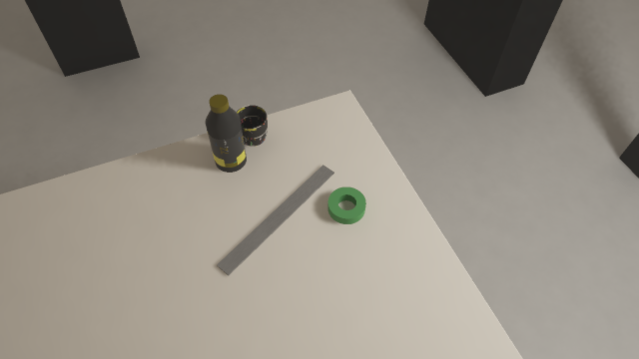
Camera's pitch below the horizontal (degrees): 55
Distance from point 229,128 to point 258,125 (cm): 15
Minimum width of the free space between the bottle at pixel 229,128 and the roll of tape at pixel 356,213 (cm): 17
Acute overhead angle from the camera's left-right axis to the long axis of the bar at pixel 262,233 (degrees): 50
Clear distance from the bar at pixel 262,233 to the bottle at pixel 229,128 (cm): 11
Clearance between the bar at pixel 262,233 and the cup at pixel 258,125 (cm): 12
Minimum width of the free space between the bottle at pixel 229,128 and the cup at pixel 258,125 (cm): 1
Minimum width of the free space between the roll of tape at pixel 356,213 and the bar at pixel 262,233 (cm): 3
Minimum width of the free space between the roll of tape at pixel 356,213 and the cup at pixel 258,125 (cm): 18
